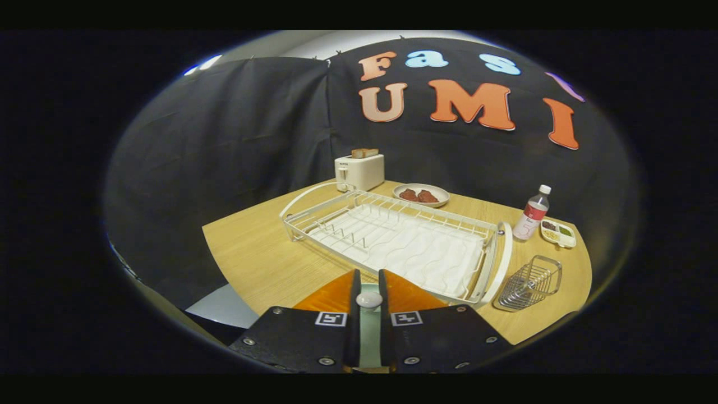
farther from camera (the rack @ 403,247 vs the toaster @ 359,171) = the toaster
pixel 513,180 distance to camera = 20.3 in
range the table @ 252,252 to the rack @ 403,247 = 14.4 in
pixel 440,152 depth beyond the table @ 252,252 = 12.0 in
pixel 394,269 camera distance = 13.2 in
